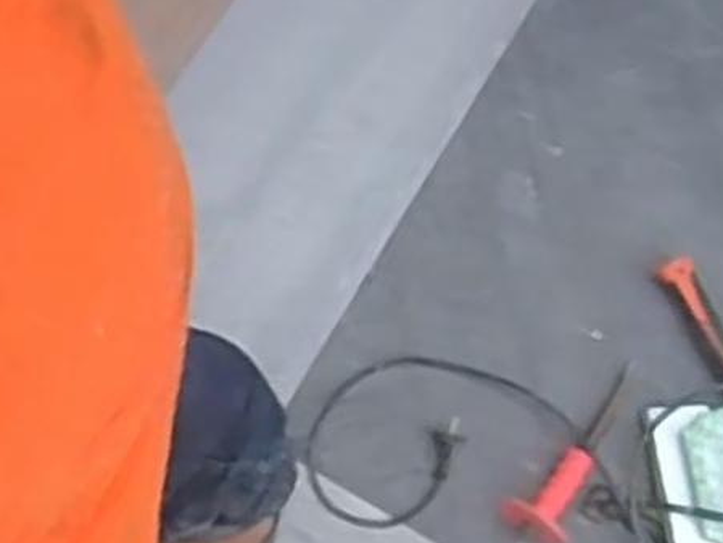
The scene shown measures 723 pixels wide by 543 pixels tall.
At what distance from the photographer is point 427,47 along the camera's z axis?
4.854 ft

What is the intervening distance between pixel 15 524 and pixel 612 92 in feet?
4.309

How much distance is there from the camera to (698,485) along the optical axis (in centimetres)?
129.9

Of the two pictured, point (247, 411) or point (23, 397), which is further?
point (247, 411)

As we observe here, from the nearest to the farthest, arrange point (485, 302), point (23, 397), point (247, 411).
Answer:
point (23, 397)
point (247, 411)
point (485, 302)

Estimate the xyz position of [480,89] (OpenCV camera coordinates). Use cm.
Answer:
(14.2, -21.7, 147.2)

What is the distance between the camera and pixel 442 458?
1344 mm

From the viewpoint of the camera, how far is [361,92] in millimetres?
1453

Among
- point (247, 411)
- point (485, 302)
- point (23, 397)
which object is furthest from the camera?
point (485, 302)

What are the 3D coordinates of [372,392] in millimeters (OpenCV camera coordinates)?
(14, 130, 1369)

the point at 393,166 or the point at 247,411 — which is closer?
the point at 247,411

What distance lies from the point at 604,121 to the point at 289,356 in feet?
1.482

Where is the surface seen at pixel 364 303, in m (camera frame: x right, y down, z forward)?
(0.005, 0.035, 1.389)

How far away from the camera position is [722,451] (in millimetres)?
1313

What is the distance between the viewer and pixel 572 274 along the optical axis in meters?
1.395

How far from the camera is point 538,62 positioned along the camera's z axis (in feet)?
4.791

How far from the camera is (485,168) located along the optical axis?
144.0 cm

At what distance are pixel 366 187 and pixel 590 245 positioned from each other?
0.262m

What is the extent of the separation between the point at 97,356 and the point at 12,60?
0.155 ft

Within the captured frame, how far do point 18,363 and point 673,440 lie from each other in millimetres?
1218

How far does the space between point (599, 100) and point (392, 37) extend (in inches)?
10.23

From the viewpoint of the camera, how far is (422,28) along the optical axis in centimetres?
148.8

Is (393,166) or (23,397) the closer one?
(23,397)
